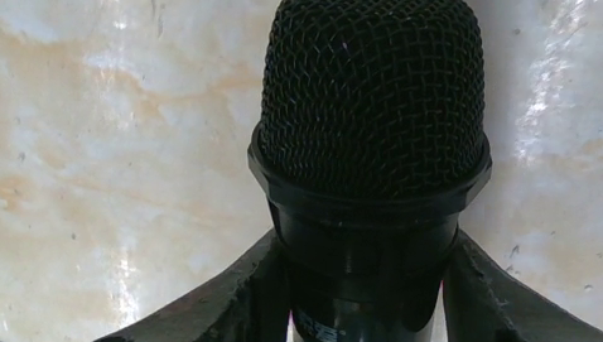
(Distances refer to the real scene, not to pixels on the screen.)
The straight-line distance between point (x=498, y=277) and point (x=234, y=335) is 5 cm.
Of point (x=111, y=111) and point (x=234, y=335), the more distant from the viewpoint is point (x=111, y=111).
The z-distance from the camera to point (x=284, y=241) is 13 cm.
